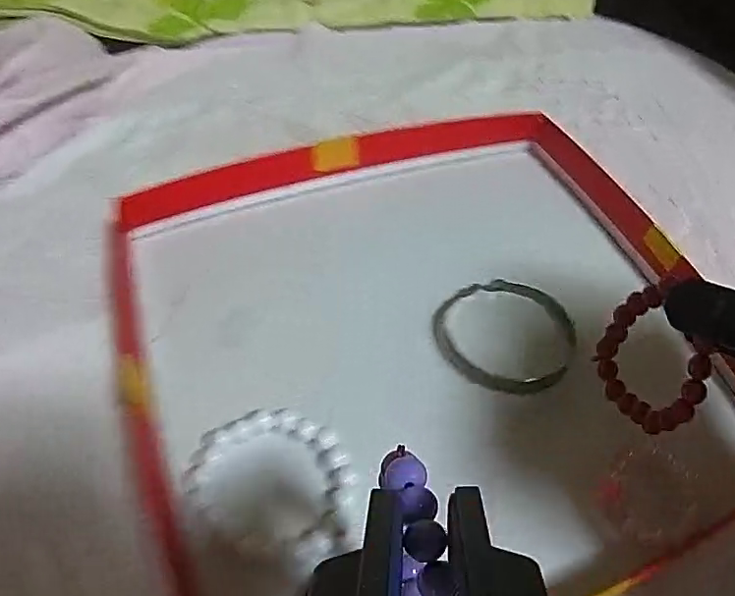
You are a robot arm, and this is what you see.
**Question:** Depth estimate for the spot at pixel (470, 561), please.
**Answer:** 8.7 cm.

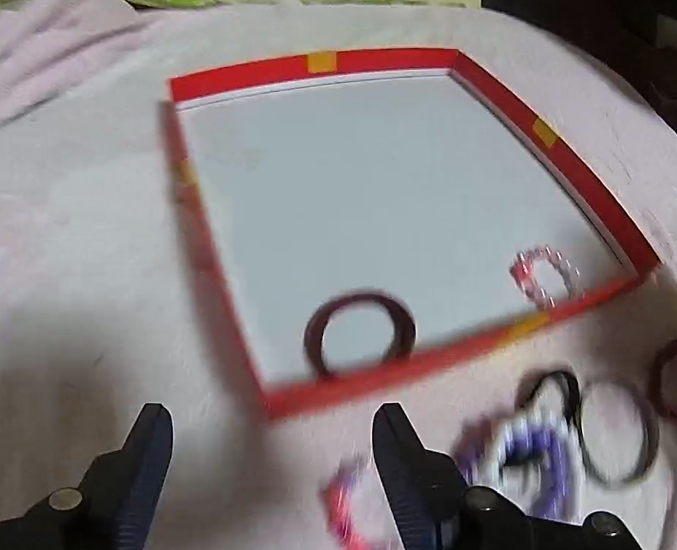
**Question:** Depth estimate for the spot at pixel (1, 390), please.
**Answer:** 17.7 cm.

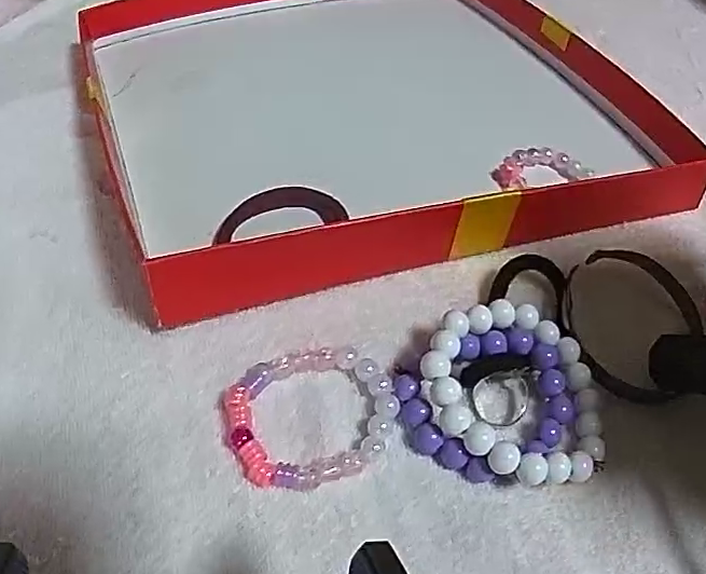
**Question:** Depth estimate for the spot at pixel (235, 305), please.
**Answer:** 23.1 cm.

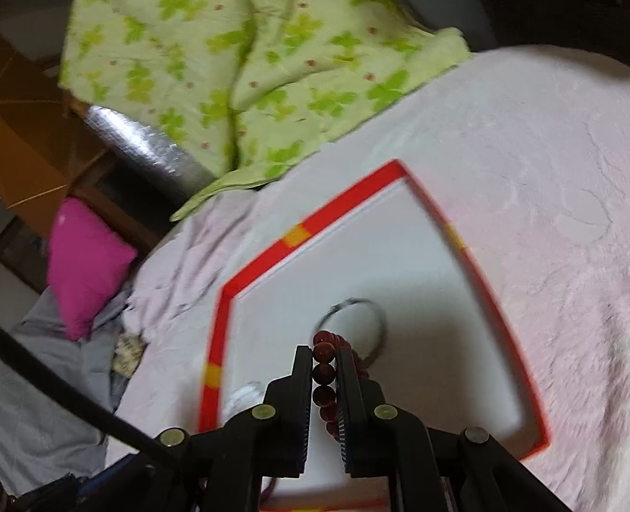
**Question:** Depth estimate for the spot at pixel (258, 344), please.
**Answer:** 29.1 cm.

